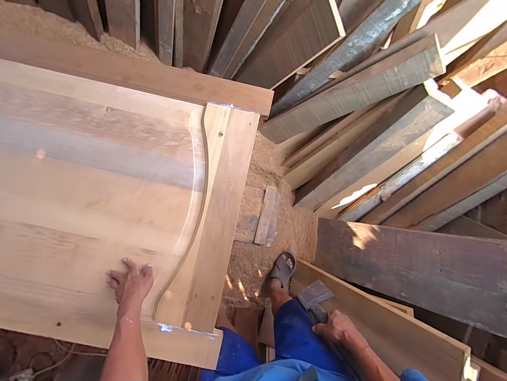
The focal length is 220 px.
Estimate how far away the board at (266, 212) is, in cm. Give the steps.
Edge pixels: (272, 186), (258, 244)
True size ≈ 20.3 cm
Apparent size = sqrt((272 - 258)^2 + (244 - 186)^2) = 60 px
Depth = focal length * true size / apparent size = 220 * 20.3 / 60 = 74.4 cm
